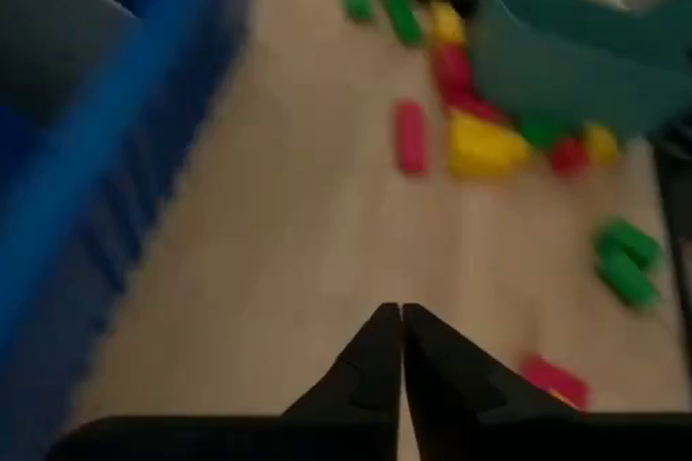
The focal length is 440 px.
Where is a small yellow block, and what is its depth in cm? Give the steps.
Location: (602, 144)
Opposite edges: (596, 124), (606, 163)
Size in pixels = √((606 - 596)² + (163 - 124)²) = 40 px
True size ≈ 4.8 cm
Depth = focal length · true size / size in pixels = 440 · 4.8 / 40 = 52.8 cm
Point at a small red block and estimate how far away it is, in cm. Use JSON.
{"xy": [409, 132], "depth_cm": 47.6}
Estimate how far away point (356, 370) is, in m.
0.068
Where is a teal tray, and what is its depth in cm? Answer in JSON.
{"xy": [578, 59], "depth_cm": 43.9}
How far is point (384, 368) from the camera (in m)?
0.069
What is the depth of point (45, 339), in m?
0.223
